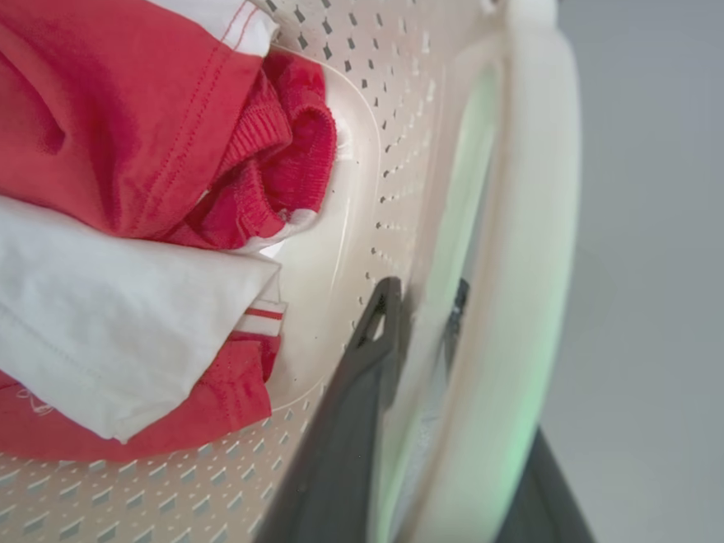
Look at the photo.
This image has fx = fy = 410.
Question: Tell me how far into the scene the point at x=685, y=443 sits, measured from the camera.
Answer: 10.5 inches

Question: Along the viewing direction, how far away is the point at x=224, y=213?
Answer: 9.2 inches

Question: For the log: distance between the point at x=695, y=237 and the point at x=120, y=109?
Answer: 13.9 inches

